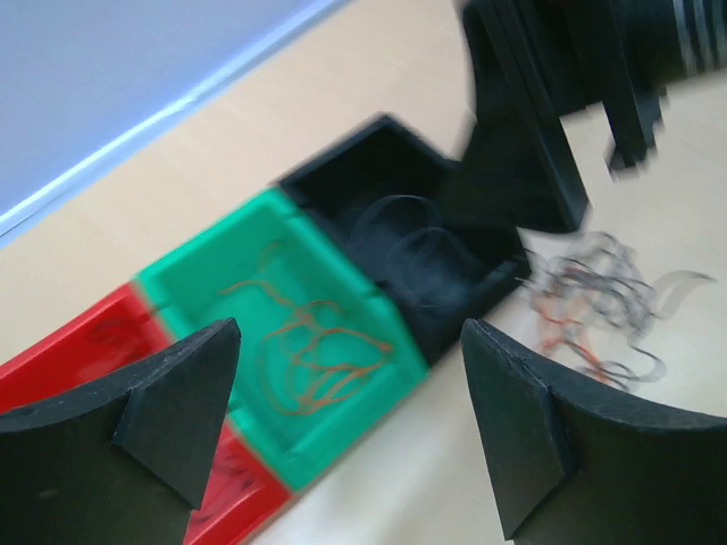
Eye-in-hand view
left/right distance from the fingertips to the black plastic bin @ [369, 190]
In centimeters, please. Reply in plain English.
For the black plastic bin: 1.0cm right.
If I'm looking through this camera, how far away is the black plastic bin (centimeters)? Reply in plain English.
That's 42.3cm.
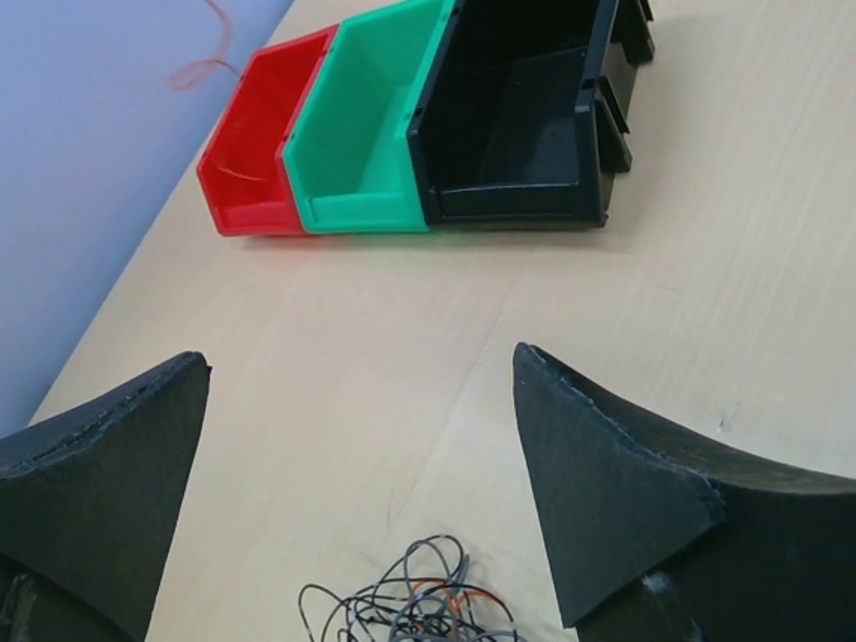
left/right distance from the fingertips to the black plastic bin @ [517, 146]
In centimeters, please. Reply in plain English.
For the black plastic bin @ [517, 146]: 10.5cm right.
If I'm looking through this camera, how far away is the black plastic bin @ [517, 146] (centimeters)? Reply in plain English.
That's 41.9cm.
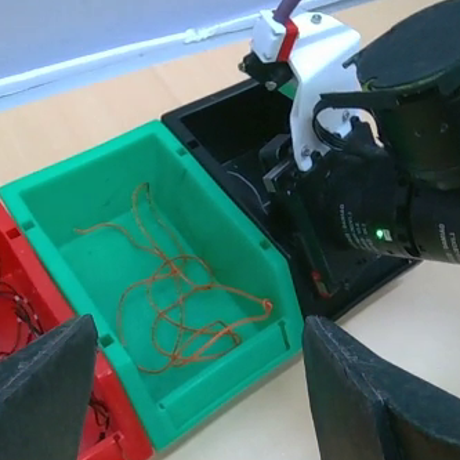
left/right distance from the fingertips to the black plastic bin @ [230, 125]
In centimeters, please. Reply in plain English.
For the black plastic bin @ [230, 125]: 1.5cm right.
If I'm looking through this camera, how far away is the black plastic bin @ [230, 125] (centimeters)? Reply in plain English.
That's 41.0cm.
